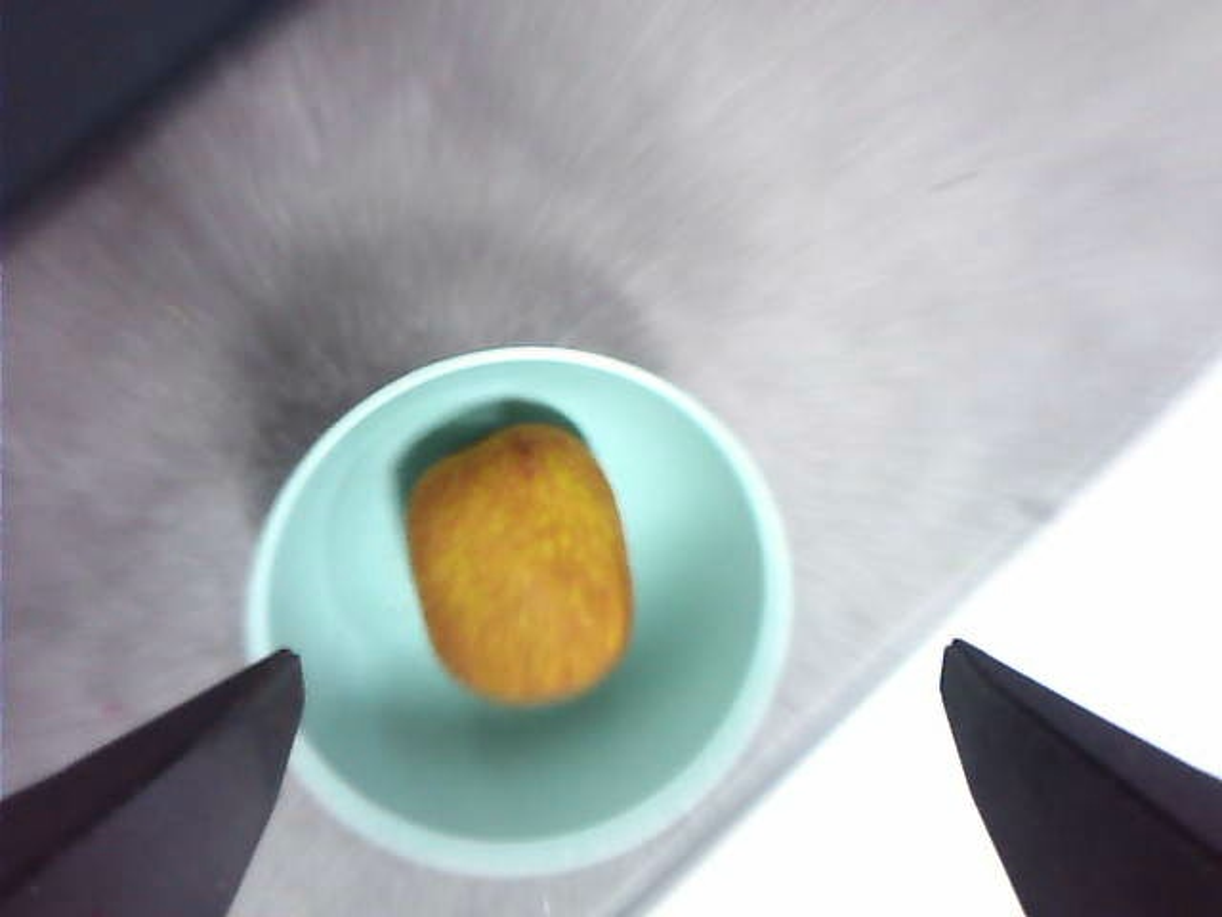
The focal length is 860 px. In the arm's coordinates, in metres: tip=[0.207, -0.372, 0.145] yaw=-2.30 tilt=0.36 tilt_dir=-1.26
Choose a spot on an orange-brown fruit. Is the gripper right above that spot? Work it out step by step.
Orange-brown fruit: pixel (520, 564)
Going straight down, the gripper lands at: (563, 567)
Offset right in the picture ≈ -0.010 m
Offset up in the picture ≈ 0.002 m
Picture right, in the arm's axes = (cos(yaw), sin(yaw)) = (cos(-2.30), sin(-2.30)) = (-0.666, -0.746)
Picture up, in the arm's axes = (-sin(yaw), cos(yaw)) = (0.746, -0.666)
Move = offset right × picture right + offset up × picture up = -0.010 × (-0.666, -0.746) + 0.002 × (0.746, -0.666) = (0.008, 0.006) m
Target = tip + move = (0.207, -0.372) + (0.008, 0.006) = (0.215, -0.366) m
Length of the move = √(0.008² + 0.006²) = 0.010 m
Lined up (within 0.02 m)? 0.010 < 0.02, so yes
